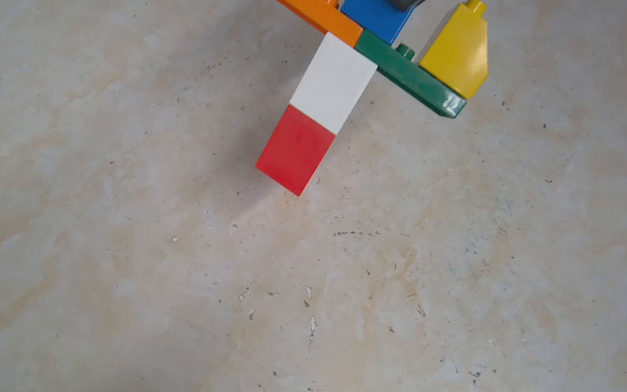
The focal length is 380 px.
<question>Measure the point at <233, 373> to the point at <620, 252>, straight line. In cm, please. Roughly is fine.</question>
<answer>30 cm</answer>
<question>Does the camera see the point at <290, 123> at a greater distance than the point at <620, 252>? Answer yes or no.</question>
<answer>no</answer>
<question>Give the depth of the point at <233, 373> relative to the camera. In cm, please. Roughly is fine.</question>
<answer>23 cm</answer>
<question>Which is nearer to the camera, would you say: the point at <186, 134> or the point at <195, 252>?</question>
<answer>the point at <195, 252></answer>
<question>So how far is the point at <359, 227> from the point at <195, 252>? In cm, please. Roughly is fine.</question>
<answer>12 cm</answer>
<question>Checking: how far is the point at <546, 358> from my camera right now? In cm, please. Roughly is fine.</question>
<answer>28 cm</answer>
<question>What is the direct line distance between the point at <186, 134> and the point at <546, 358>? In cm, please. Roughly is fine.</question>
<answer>29 cm</answer>
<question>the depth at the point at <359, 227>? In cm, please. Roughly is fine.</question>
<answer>29 cm</answer>
